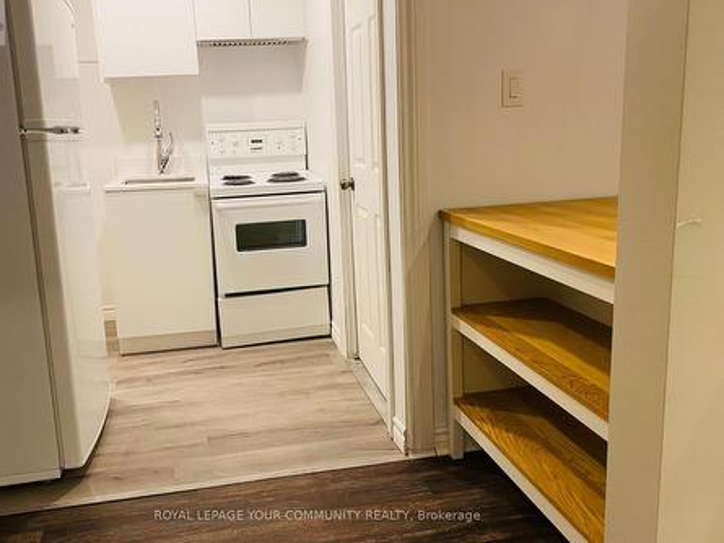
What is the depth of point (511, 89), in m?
2.008
